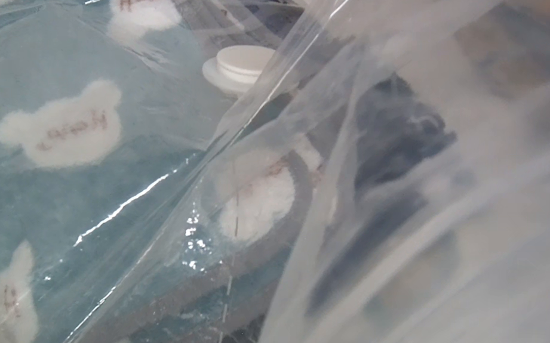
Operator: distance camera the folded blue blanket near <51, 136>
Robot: 7.8 inches
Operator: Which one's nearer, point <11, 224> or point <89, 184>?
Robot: point <89, 184>
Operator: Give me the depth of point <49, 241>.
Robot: 7.9 inches
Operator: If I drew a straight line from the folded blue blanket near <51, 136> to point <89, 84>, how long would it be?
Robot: 1.4 inches
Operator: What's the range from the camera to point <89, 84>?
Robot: 7.5 inches
